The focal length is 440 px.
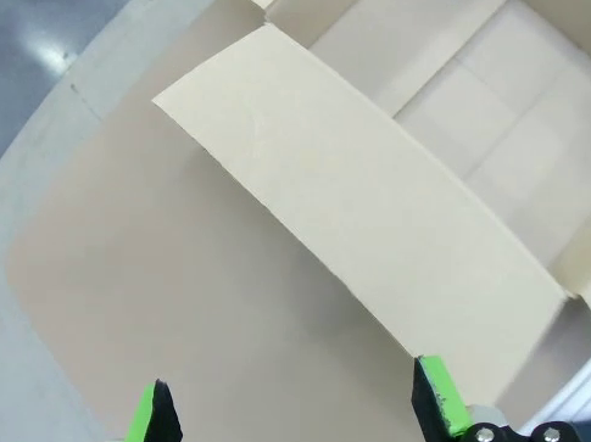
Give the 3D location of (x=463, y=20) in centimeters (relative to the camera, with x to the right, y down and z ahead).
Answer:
(18.9, -22.3, 43.1)

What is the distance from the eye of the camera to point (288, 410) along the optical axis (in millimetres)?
436

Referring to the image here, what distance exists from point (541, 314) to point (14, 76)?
2.19 m

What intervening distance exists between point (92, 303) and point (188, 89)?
1.033 ft

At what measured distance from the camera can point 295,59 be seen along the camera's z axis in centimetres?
35.5

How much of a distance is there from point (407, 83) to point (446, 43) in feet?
0.22

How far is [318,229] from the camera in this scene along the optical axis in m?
0.29

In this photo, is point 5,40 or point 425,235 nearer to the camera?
point 425,235

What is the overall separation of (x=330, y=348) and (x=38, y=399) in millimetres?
1627

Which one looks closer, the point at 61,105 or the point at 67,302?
the point at 67,302

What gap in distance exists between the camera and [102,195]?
1.652 ft

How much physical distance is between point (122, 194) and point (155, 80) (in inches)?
5.69

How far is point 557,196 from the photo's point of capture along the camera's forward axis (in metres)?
0.40

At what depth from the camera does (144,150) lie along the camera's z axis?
496 millimetres

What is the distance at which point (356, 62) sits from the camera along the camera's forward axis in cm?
45.0

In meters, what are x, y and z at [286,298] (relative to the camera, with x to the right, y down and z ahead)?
(-0.008, 0.080, 0.447)

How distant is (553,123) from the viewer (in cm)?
40.3

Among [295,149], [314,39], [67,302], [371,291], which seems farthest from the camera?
[67,302]

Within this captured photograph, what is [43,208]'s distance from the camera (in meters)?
0.52

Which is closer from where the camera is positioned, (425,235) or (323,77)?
(425,235)

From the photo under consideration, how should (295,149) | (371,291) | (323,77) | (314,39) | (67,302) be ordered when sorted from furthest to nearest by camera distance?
1. (67,302)
2. (314,39)
3. (323,77)
4. (295,149)
5. (371,291)

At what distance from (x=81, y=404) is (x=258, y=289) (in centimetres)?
139.8

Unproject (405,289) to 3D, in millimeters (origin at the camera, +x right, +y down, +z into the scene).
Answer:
(72, 44, 281)
